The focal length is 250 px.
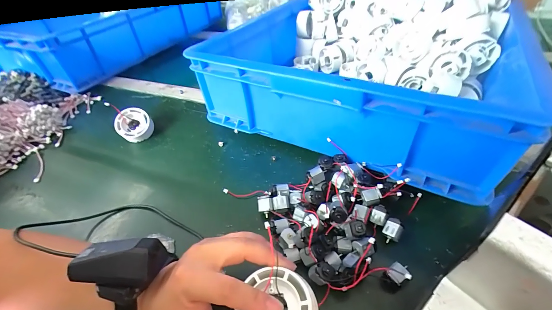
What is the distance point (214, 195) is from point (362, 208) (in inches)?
7.81

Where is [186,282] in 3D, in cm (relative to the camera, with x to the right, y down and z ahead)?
(-6.4, 9.1, 18.1)

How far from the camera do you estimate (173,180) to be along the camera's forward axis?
0.384 m

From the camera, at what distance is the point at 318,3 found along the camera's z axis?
47.8 cm

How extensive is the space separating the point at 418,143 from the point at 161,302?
27.7 centimetres

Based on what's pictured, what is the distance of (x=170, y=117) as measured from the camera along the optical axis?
18.83 inches

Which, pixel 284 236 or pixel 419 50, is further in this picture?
pixel 419 50

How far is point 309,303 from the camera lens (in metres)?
0.181

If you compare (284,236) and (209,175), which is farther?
(209,175)

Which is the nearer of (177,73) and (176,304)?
(176,304)

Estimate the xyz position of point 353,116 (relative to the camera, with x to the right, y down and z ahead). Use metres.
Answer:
(0.084, -0.042, 0.277)

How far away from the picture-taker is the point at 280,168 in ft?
1.232

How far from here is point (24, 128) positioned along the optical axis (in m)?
0.447

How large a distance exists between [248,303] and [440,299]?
0.441ft

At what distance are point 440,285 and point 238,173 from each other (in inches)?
10.51

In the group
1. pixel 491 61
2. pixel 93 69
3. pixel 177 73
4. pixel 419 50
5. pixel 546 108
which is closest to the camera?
pixel 546 108

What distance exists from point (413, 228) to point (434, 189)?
0.051 meters

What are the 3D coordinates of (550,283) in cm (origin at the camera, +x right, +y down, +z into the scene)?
(13.8, 6.5, 12.9)

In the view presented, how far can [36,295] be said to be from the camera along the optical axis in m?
0.239

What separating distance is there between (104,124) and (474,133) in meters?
0.596

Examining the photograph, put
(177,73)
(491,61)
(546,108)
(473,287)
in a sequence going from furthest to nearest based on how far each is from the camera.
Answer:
(177,73), (491,61), (546,108), (473,287)

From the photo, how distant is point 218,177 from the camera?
1.220ft

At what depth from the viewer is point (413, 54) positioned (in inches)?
16.61
